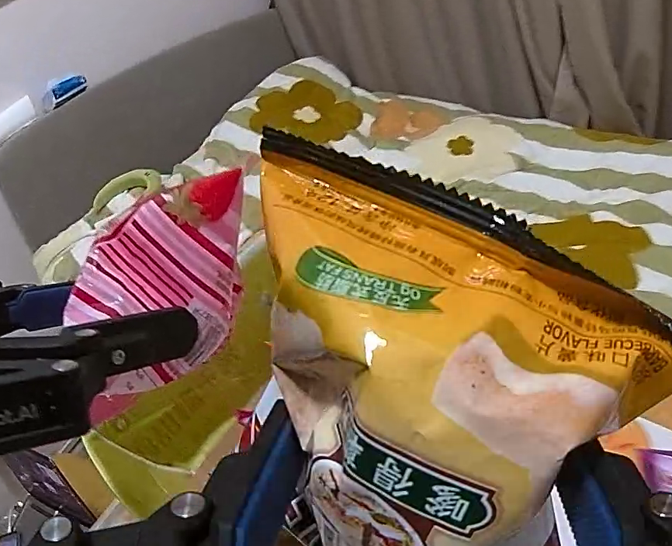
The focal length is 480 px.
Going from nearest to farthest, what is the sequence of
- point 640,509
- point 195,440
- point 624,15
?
1. point 640,509
2. point 195,440
3. point 624,15

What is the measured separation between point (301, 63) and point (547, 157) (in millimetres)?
765

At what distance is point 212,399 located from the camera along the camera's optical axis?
40.4 cm

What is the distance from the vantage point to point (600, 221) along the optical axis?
72.8 centimetres

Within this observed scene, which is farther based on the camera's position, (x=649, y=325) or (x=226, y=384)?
(x=226, y=384)

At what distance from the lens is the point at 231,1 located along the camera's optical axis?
1.265 meters

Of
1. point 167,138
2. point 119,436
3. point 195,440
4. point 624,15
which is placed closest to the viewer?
point 119,436

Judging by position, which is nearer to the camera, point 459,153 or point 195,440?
point 195,440

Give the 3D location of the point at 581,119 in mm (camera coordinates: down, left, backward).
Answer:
(-399, -604, -1041)

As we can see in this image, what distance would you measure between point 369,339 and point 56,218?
1.170 metres

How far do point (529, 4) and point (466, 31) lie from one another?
0.212 metres

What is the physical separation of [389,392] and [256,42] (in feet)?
4.803

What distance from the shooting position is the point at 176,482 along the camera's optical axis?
329mm

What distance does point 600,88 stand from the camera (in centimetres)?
96.2

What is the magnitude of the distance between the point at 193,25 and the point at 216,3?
10.5 centimetres

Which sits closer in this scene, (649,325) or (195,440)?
(649,325)

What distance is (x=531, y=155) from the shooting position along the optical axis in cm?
93.2

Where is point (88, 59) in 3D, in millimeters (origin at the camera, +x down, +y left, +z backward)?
(-543, 663, -1024)

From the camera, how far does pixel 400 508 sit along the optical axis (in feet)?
0.293

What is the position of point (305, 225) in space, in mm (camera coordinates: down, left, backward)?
(-10, 7, -103)

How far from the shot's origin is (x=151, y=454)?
1.123ft

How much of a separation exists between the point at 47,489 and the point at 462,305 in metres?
0.941

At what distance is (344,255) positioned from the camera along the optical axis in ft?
0.322
